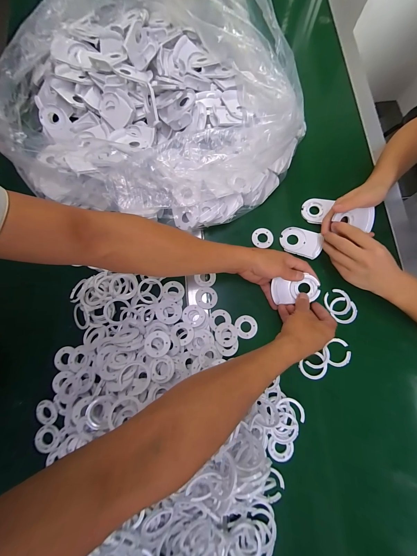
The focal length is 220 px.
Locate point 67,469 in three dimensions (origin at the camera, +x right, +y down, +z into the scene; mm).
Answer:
(-122, 165, 189)

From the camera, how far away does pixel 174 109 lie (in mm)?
467

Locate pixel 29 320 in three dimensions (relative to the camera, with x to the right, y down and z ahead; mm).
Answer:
(-395, 94, 486)

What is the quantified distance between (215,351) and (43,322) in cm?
39.6

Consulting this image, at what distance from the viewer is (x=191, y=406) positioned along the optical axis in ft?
0.786

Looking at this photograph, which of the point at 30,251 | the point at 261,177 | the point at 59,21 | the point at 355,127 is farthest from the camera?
the point at 355,127

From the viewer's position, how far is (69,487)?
17.7 centimetres

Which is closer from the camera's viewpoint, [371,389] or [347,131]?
[371,389]

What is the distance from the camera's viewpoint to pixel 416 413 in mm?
401

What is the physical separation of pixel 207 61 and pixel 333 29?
16.22 inches

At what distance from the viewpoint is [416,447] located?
1.251ft

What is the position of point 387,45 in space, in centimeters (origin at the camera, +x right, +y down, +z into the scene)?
(107.3, -140.0, 132.0)

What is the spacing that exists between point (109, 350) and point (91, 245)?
0.196m

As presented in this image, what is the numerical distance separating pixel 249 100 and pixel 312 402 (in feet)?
2.168

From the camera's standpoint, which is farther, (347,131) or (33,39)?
(347,131)

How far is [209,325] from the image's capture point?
1.412ft

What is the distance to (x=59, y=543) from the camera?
0.162 meters

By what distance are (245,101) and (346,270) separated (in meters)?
0.397

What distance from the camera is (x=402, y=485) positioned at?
1.211 feet

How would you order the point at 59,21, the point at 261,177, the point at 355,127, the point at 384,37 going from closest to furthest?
1. the point at 261,177
2. the point at 59,21
3. the point at 355,127
4. the point at 384,37

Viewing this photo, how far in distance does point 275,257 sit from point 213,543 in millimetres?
456

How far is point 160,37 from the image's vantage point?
526 mm
